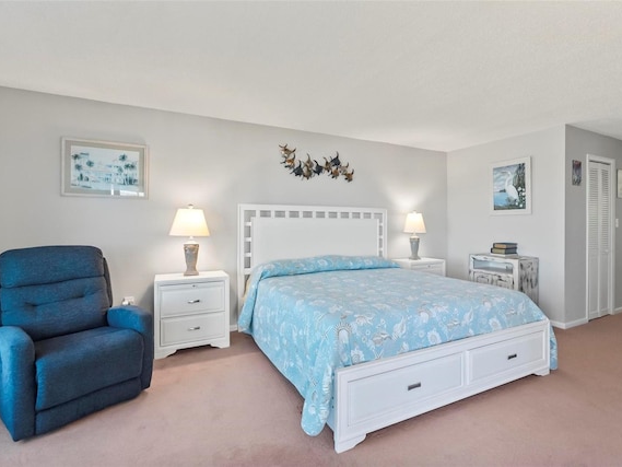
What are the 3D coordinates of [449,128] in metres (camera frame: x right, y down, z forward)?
(1.64, -1.24, 3.90)

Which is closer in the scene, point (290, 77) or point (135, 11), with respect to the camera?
point (135, 11)

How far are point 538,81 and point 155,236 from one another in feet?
12.0

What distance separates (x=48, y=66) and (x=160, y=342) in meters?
2.31

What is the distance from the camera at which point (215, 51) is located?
7.33 ft

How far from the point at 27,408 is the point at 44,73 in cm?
234

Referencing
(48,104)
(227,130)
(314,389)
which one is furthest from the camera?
(227,130)

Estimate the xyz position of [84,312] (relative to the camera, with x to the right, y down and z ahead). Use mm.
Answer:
(-1635, 571, 2479)

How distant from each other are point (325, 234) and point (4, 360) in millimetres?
2962

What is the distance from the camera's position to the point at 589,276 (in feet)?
13.0

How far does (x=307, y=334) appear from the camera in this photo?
2060mm

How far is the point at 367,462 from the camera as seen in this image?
168cm

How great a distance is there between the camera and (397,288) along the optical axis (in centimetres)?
271

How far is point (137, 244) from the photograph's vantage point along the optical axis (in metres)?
3.33

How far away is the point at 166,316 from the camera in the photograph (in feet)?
9.90

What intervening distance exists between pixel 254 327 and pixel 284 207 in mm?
1418

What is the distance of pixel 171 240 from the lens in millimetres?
3479

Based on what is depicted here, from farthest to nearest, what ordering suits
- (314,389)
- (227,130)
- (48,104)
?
(227,130), (48,104), (314,389)

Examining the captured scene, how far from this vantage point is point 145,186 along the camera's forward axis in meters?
3.35

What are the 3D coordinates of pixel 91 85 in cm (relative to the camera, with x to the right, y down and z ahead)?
(-180, -121, 282)

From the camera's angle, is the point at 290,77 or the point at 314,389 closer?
the point at 314,389

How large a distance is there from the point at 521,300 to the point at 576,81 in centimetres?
178
